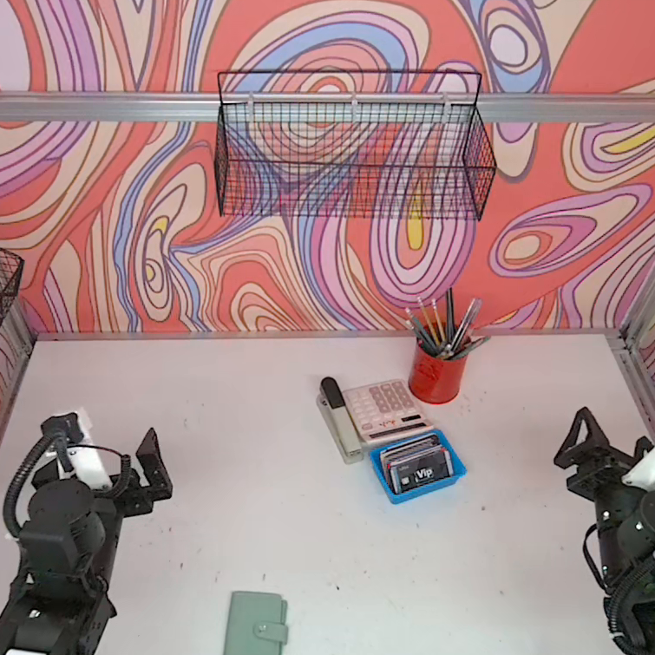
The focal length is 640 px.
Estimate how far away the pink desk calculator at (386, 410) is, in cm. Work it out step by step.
Opposite edges: (353, 417), (419, 403)
Real size ≈ 12.3 cm
Size in the image = √((419 − 353)² + (417 − 403)²) = 67 px
Depth = focal length × real size ÷ size in the image = 640 × 12.3 ÷ 67 = 117.5 cm
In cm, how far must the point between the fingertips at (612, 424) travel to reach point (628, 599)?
24.0
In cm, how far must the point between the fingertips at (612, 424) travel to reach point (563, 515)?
26.7
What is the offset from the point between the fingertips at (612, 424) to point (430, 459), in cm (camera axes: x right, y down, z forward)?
-17.8, 6.5, 22.7
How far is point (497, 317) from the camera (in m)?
1.270
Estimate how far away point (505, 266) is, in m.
1.188
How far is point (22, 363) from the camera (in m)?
1.236
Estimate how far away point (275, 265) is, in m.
1.176
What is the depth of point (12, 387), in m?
1.204
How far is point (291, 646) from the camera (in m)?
0.867
